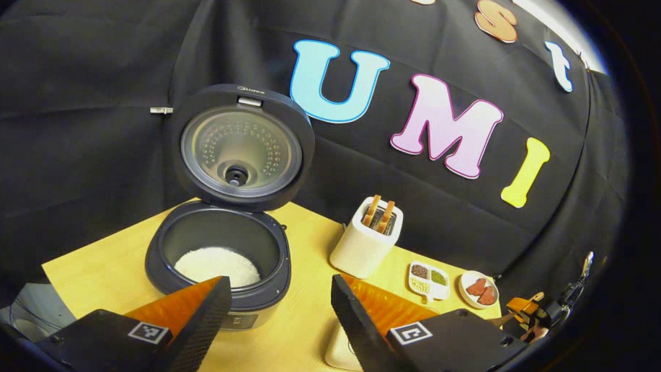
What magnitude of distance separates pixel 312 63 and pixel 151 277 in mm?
794

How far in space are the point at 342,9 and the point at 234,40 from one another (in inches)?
16.76

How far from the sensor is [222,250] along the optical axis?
1.373 feet

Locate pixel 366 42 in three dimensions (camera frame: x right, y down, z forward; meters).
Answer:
(0.148, -0.527, 0.622)

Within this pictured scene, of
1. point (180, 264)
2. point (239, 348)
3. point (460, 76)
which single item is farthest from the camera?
point (460, 76)

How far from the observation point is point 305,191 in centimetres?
84.0

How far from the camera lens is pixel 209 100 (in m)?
0.260

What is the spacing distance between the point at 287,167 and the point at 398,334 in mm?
343

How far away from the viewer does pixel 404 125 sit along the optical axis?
70.4cm

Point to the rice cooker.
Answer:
(217,272)

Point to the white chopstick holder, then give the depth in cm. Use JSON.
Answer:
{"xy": [366, 243], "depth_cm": 52.0}

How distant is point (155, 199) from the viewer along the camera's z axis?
34.33 inches

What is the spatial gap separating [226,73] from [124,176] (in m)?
0.652

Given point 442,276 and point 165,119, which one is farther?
point 165,119

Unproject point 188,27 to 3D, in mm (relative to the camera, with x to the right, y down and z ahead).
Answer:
(-552, -772, 607)

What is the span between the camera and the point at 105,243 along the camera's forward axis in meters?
0.327

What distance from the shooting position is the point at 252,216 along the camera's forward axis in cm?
40.7

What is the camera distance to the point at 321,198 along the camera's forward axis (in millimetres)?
837

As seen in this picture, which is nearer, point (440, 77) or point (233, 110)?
point (233, 110)
